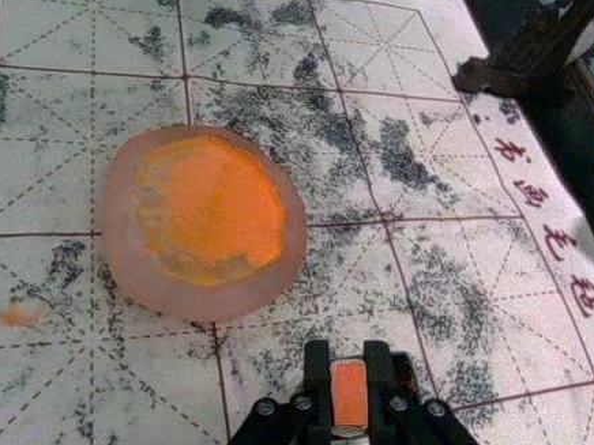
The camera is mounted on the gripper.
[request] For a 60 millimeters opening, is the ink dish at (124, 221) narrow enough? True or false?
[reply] False.
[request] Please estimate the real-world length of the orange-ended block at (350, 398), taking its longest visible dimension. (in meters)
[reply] 0.018
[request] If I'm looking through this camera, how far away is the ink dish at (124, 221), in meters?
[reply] 0.236
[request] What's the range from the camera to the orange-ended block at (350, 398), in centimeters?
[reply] 14.9
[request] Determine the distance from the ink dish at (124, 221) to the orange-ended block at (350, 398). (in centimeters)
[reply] 13.6
